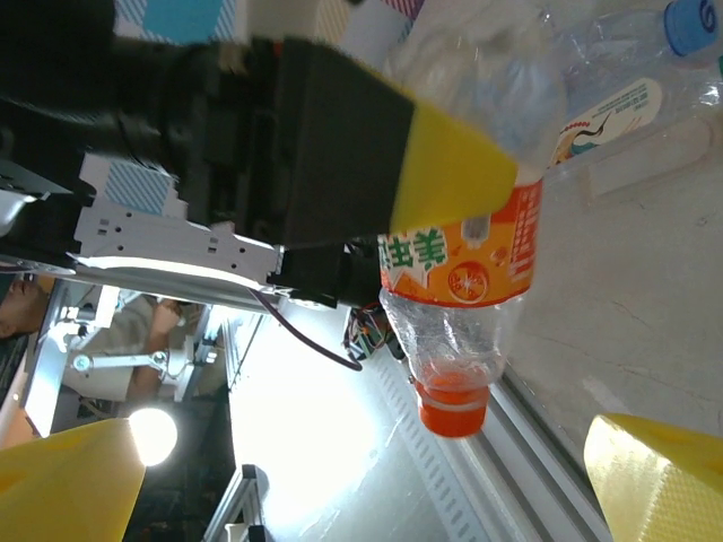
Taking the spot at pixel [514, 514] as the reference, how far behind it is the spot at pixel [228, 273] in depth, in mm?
114 millimeters

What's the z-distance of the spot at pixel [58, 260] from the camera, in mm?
414 millimeters

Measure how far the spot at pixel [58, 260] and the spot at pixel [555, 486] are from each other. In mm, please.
462 millimeters

